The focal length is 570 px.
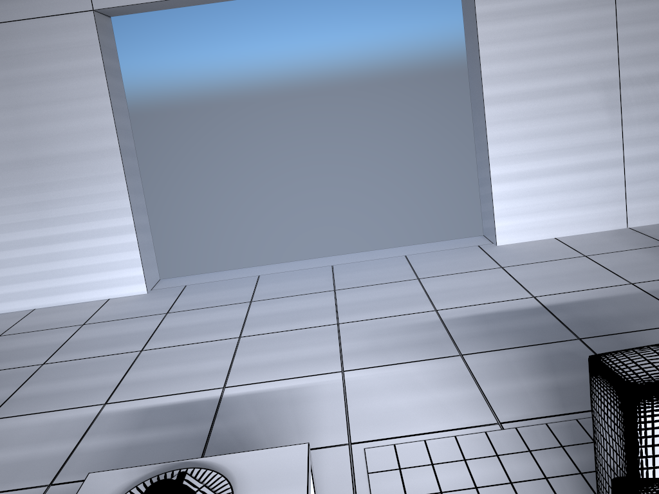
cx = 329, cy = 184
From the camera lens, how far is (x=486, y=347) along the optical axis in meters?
2.90

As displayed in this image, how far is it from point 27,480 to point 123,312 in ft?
6.32

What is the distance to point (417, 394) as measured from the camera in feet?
8.38

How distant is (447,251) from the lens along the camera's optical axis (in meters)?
4.61

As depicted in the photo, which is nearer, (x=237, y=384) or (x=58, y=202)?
(x=237, y=384)

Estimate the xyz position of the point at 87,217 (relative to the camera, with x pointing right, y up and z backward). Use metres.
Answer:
(-1.90, -0.26, -4.46)

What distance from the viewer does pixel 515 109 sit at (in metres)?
4.41

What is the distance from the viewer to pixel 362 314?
3.54 meters

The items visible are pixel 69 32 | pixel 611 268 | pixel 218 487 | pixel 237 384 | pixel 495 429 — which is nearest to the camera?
pixel 218 487

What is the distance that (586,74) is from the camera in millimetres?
4381

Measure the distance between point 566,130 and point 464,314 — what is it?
6.36ft

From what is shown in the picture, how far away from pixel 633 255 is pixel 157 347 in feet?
10.7

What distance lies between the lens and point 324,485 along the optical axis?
2040 millimetres

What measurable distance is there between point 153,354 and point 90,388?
1.34ft

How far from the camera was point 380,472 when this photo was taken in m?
2.07

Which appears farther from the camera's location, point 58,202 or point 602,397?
point 58,202

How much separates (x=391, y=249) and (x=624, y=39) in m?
2.46

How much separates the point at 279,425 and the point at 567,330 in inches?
62.0

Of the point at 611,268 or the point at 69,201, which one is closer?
the point at 611,268

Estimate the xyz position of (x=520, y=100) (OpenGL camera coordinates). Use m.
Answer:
(1.48, 0.65, -4.40)

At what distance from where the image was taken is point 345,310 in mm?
3653

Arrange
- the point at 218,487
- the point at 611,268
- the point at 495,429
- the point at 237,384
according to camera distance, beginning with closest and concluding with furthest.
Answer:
1. the point at 218,487
2. the point at 495,429
3. the point at 237,384
4. the point at 611,268

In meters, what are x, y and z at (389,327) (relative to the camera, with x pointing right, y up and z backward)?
(0.35, -0.84, -3.30)
